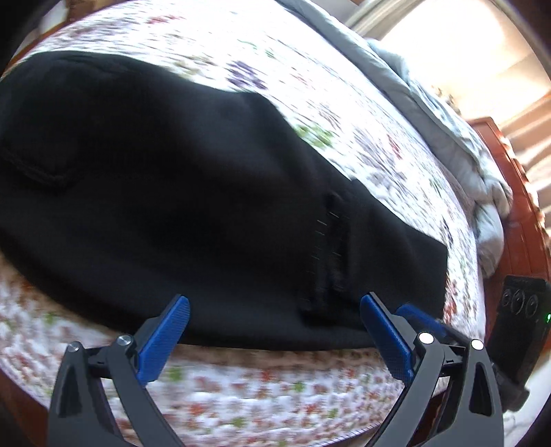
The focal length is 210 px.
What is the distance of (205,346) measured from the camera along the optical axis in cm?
11.6

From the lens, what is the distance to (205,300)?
0.117m

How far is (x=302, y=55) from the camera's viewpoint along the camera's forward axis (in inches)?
16.14

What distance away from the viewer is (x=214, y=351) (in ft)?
0.401

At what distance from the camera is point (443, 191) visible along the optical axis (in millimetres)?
538

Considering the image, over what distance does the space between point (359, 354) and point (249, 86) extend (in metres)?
0.340

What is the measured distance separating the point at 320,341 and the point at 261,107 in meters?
0.203

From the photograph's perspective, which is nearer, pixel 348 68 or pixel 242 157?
pixel 242 157

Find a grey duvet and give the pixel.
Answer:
(458,144)

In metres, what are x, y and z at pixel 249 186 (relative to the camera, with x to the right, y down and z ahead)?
(-0.017, -0.032, 0.137)

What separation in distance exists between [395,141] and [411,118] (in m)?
0.427

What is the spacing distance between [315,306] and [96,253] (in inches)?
6.01

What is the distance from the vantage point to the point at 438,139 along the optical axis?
2.061 feet

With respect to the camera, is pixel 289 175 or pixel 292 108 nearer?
pixel 289 175

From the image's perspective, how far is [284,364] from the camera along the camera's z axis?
0.144m

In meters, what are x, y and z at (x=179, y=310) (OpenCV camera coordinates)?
(-0.047, 0.037, 0.091)

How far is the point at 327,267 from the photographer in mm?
161

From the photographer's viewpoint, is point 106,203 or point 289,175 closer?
point 106,203

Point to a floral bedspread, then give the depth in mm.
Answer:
[241, 385], 121 mm
